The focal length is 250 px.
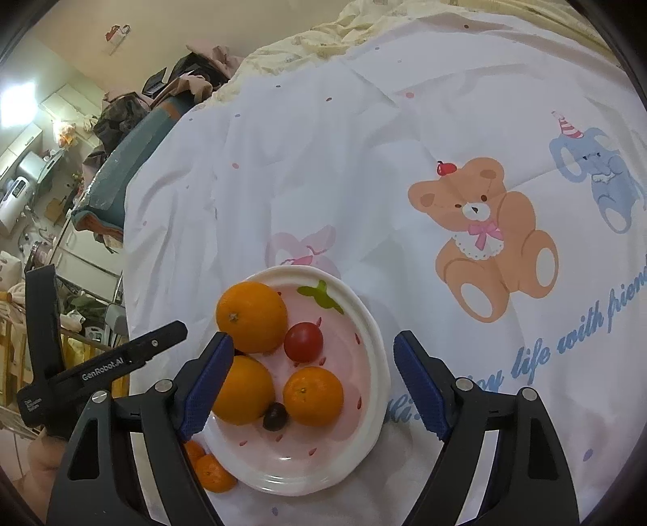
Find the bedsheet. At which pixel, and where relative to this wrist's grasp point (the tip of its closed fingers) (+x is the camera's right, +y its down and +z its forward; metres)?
(324,162), offset (0.011, -0.159, 0.140)

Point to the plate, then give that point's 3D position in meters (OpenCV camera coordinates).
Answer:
[366,324], at (0.035, 0.036, 0.161)

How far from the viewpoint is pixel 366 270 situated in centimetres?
19.3

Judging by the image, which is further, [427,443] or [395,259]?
[395,259]

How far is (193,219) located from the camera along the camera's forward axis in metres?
0.357

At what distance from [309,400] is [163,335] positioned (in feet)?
0.404

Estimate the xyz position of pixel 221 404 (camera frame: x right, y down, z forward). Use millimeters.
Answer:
(-72, 104, 164)

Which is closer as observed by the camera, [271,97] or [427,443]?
[427,443]

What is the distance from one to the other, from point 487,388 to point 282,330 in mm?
162

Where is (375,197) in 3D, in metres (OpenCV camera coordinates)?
(0.055, -0.064, 0.212)

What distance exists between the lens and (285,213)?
0.272 meters

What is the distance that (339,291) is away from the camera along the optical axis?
0.597 ft

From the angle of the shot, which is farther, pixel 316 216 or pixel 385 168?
pixel 316 216

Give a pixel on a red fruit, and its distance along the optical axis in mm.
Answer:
(303, 342), 184 mm

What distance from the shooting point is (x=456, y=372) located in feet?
0.421

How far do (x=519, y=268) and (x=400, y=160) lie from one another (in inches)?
5.73

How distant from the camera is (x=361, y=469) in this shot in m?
0.132

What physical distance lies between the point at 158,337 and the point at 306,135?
29.8 cm

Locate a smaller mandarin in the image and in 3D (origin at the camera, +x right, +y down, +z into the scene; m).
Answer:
[313,395], at (0.000, 0.085, 0.152)

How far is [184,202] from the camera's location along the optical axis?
1.311 feet

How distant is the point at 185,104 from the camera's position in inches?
24.01

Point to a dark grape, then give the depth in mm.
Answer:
(275, 417), 172 mm
